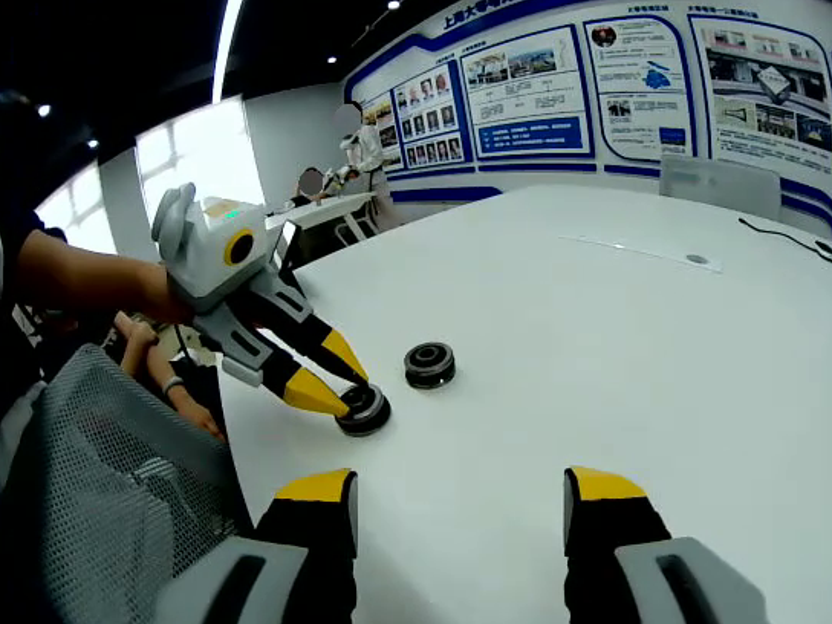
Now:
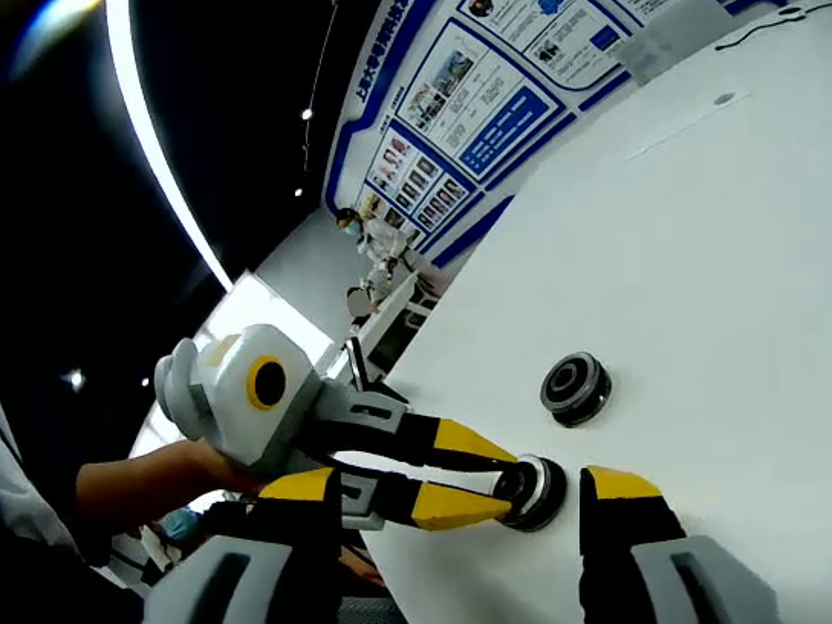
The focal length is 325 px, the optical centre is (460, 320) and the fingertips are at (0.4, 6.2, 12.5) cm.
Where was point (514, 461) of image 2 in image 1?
[366, 381]
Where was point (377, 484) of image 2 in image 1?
[271, 353]
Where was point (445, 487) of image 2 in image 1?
[314, 376]
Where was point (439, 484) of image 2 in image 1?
[311, 372]
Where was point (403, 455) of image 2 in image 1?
[296, 341]
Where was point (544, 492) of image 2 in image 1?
[372, 413]
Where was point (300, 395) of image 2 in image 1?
[250, 266]
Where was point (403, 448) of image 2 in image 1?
[299, 337]
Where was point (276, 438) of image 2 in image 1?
[219, 288]
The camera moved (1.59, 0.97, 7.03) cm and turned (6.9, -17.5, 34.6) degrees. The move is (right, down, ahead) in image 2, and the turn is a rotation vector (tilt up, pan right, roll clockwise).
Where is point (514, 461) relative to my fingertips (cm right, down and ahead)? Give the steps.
Match in image 1: (366, 381)
Lens distortion: too large to triangulate
Depth by eye ≈ 16.0 cm
Right of the camera ≈ 2.9 cm
Down from the camera ≈ 7.5 cm
From the fingertips = (right, down, depth) - fingertips = (2.9, 7.5, 16.0) - (0.4, 6.2, 12.5) = (2.5, 1.3, 3.5) cm
Would closing now pinch that exact spot? no
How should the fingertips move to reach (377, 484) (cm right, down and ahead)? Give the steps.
Match in image 1: (271, 353)
Lens distortion: too large to triangulate
Depth by eye ≈ 14.6 cm
Right of the camera ≈ -4.2 cm
Down from the camera ≈ 8.3 cm
From the fingertips = (right, down, depth) - fingertips = (-4.2, 8.3, 14.6) - (0.4, 6.2, 12.5) = (-4.6, 2.1, 2.1) cm
Would closing now pinch that exact spot? no
